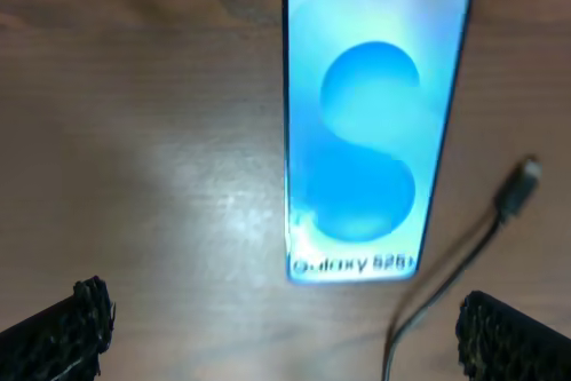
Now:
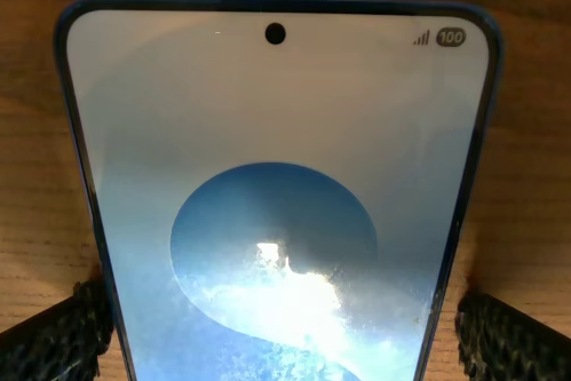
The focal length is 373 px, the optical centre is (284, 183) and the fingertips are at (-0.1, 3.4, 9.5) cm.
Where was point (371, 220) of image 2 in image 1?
[417, 69]
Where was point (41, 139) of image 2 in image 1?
[256, 39]
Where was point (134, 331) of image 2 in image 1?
[291, 147]
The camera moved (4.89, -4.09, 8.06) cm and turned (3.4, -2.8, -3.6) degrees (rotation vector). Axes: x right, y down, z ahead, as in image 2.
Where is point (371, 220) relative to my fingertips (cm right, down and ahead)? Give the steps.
Same point in image 1: (417, 69)
Lens distortion: small
Without the rotation = (417, 69) rotated by (-3.4, 2.8, 3.6) degrees = (442, 100)
Disparity in y = 100 − 220 = -120 px
Pixels from centre = 100 − 183 = -83 px
Depth = (focal length × move down − pixels from centre × move ahead) / disparity = (373 × (-4.09) − (-83) × 8.06) / (-120) = (-1525.57 − (-668.98)) / (-120) = -856.59 / (-120) = 7.1 cm
Right of the camera = (x − centre x) × depth / focal length = (371 − 284) × 7.1 / 373 = 1.7 cm
Down from the camera = (y − centre y) × depth / focal length = (220 − 183) × 7.1 / 373 = 0.7 cm
Offset = (right, down, depth) − fingertips = (1.7, 0.7, 7.1) − (-0.1, 3.4, 9.5) = (1.8, -2.7, -2.4) cm
Would closing now pinch that exact spot? no
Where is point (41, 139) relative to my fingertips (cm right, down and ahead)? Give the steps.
Same point in image 1: (256, 39)
Lens distortion: small
Without the rotation = (256, 39) rotated by (-3.4, 2.8, 3.6) degrees = (283, 63)
Disparity in x = 283 − 41 = 242 px
Pixels from centre = 283 − 284 = -1 px
Depth = (focal length × move right − pixels from centre × move ahead) / disparity = (373 × 4.89 − (-1) × 8.06) / 242 = (1823.97 − (-8.06)) / 242 = 1832.03 / 242 = 7.6 cm
Right of the camera = (x − centre x) × depth / focal length = (41 − 284) × 7.6 / 373 = -5.0 cm
Down from the camera = (y − centre y) × depth / focal length = (139 − 183) × 7.6 / 373 = -0.9 cm
Offset = (right, down, depth) − fingertips = (-5.0, -0.9, 7.6) − (-0.1, 3.4, 9.5) = (-4.9, -4.3, -1.9) cm
Would closing now pinch that exact spot? no
